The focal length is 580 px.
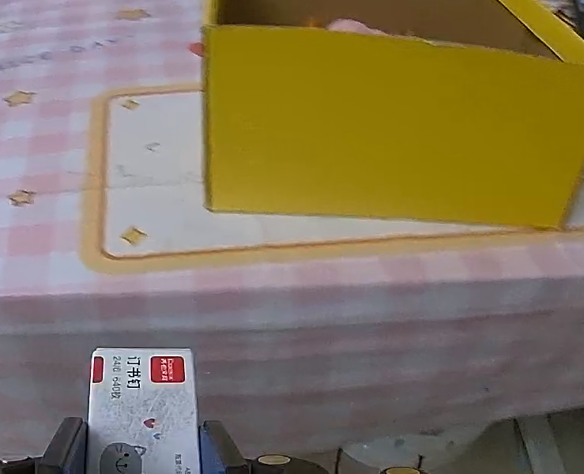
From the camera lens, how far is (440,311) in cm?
34.2

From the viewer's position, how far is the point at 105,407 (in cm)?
12.9

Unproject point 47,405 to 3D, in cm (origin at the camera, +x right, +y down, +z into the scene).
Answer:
(-14.8, 10.4, 33.1)

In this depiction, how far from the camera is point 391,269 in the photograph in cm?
32.9

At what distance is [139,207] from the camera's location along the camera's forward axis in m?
0.345

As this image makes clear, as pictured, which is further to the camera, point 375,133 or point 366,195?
point 366,195

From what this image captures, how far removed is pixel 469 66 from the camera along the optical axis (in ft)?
0.954

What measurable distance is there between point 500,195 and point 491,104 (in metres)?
0.066

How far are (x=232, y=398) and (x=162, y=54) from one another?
314 millimetres

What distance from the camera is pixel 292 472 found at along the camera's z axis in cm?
9.2

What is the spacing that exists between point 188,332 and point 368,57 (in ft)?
0.567

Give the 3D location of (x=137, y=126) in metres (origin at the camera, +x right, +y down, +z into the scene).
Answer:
(-0.109, -0.081, 0.414)

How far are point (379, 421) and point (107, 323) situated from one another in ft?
0.695

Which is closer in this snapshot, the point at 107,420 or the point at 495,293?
the point at 107,420

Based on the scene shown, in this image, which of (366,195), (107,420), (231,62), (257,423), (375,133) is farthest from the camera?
(257,423)

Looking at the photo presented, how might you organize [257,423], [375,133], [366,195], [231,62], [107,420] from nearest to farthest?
[107,420], [231,62], [375,133], [366,195], [257,423]

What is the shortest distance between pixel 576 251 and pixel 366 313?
158mm

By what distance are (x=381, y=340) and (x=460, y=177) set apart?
0.348 feet

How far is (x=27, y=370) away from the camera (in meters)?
0.312

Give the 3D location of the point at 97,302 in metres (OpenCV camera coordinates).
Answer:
(-0.100, 0.034, 0.294)

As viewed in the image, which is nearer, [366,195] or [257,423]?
[366,195]

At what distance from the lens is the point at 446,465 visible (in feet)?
3.415

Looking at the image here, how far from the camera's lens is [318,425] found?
0.395 meters
